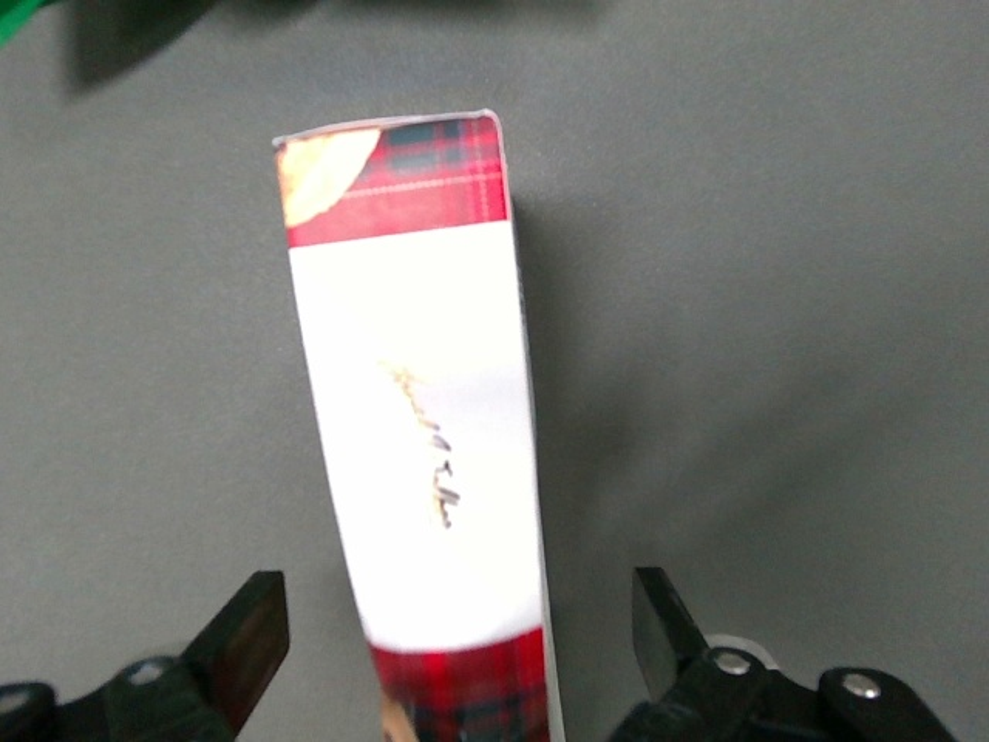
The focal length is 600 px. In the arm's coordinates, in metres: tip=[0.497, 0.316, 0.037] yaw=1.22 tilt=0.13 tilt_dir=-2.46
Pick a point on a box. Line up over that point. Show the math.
Box: pixel (421, 433)
Where the gripper would land: (454, 571)
Error right in the image ≈ 0.006 m (measured parallel to the ground, though from here the point appears left of the landing spot)
Error up in the image ≈ 0.049 m
Image right, in the arm's axes = (cos(yaw), sin(yaw)) = (cos(1.22), sin(1.22)) = (0.344, 0.939)
Image up, in the arm's axes = (-sin(yaw), cos(yaw)) = (-0.939, 0.344)
Move = error right × image right + error up × image up = 0.006 × (0.344, 0.939) + 0.049 × (-0.939, 0.344) = (-0.044, 0.022) m
Target = tip + move = (0.497, 0.316) + (-0.044, 0.022) = (0.453, 0.338) m
Distance to move = √((-0.044)² + 0.022²) = 0.049 m
Lined up already (within 0.02 m)? 0.049 ≥ 0.02, so no
